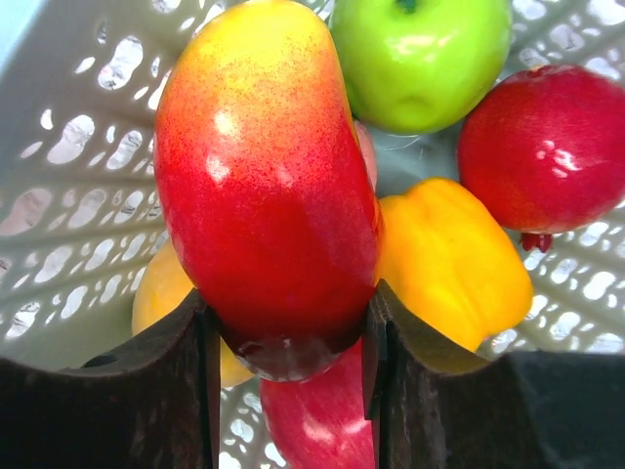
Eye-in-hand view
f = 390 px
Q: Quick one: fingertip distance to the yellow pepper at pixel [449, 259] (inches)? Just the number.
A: 2.6
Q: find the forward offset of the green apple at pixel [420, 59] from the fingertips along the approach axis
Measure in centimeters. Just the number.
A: 5.9
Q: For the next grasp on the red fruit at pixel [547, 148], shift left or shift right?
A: right
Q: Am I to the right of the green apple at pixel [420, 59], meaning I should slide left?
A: Nope
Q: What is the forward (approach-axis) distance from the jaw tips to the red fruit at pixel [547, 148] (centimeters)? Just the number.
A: 4.1
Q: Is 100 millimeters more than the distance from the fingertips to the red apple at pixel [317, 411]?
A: Yep
